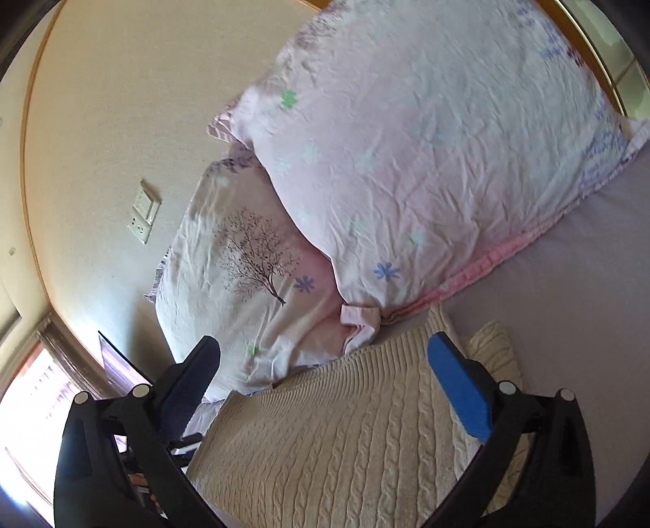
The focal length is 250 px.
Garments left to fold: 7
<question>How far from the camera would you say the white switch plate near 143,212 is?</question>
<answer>52.3 centimeters</answer>
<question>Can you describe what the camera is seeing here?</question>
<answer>Two pale patterned pillows are piled on a bed with a plain greyish-mauve sheet, and a beige cable-knit item lies in front of them. Dark gripper fingers reach in from the bottom, one with a blue pad showing. Behind the bed is a light wall with a switch and an outlet, and a bright window is at the lower left.</answer>
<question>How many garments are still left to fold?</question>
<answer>7 garments</answer>
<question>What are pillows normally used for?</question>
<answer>They support a person's head while resting or sleeping.</answer>
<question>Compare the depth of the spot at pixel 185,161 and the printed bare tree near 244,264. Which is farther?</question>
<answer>The spot at pixel 185,161</answer>
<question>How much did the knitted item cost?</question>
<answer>Can't tell from the photo.</answer>
